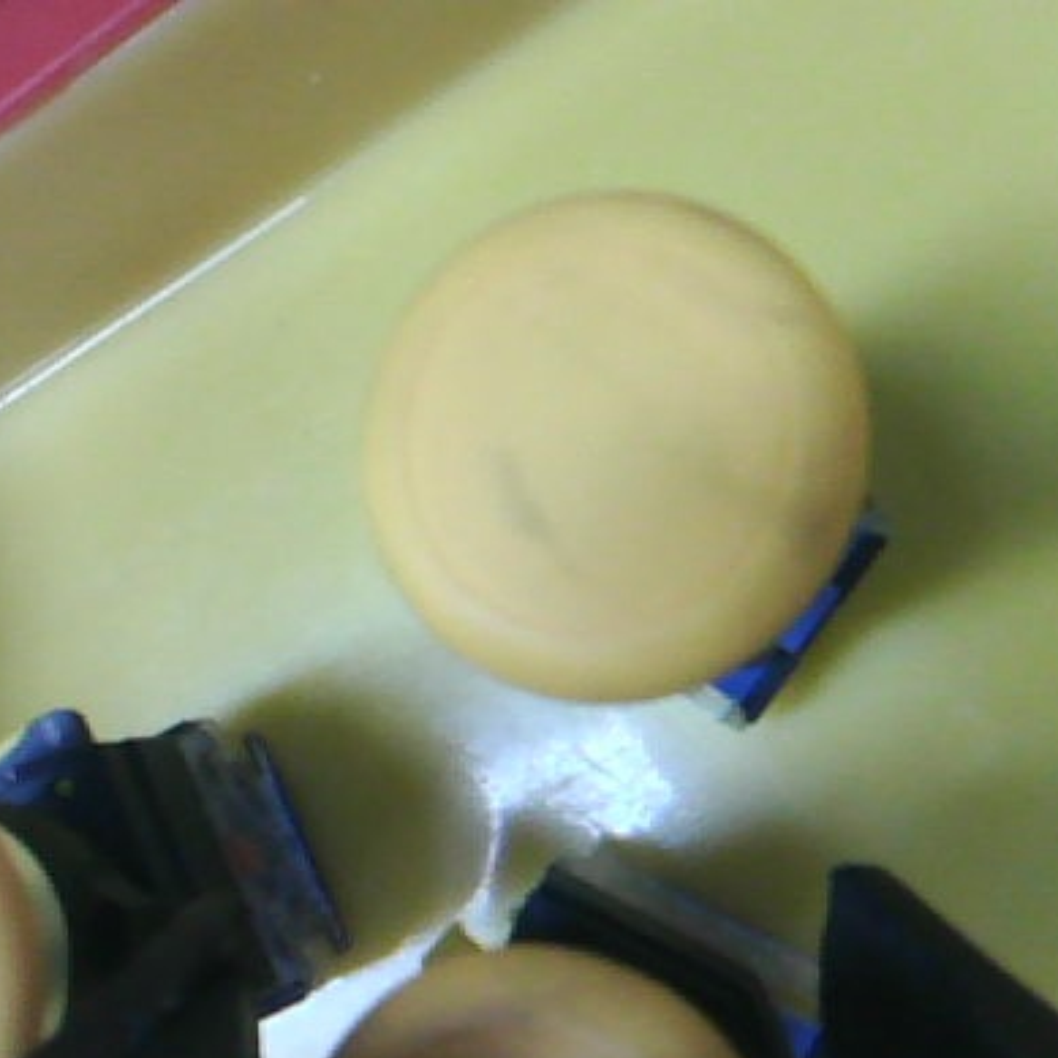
Can you tell how far the yellow button @ (616, 441) is from the camera in cm? Roughly is fine.
=> 10 centimetres.
For my lab report, what is the width of the yellow button @ (616, 441) in cm? Roughly is fine.
=> 4 centimetres.
